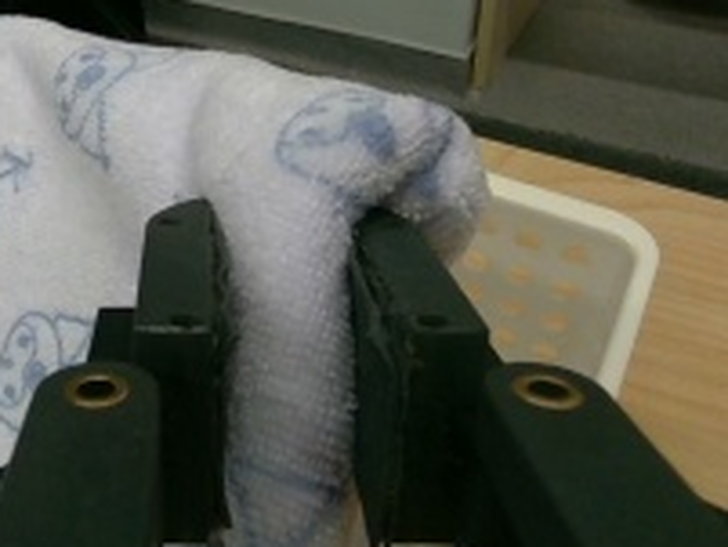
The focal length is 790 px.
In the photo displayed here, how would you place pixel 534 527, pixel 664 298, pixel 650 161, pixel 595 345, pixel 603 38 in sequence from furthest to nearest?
pixel 603 38 > pixel 650 161 > pixel 664 298 > pixel 595 345 > pixel 534 527

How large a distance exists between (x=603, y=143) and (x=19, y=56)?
1333mm

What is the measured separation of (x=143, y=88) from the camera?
12.2cm

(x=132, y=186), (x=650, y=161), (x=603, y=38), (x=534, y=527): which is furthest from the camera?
(x=603, y=38)

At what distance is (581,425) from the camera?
71 millimetres

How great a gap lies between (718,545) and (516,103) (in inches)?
57.77

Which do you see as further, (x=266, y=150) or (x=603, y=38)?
(x=603, y=38)

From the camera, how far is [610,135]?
1.406 m

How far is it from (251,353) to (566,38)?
1.652 metres

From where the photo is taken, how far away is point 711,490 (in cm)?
29.3

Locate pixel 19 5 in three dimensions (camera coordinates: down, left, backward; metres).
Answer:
(-0.433, 0.551, -1.169)

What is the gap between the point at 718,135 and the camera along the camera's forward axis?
141.2cm

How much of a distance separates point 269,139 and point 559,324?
0.207 m

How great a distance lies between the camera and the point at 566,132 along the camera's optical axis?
140.9 cm

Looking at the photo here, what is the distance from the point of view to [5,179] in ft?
0.447

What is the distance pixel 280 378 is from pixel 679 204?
0.342 meters

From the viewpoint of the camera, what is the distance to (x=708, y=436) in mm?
308

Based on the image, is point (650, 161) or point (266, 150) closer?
point (266, 150)

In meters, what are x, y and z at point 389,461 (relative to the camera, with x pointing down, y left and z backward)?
(0.018, -0.002, -0.081)

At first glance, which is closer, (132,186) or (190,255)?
(190,255)

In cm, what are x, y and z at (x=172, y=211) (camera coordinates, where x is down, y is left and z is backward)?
(-0.8, 2.4, -9.5)

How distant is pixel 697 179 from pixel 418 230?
133.9 centimetres

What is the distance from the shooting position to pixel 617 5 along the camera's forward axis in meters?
1.721
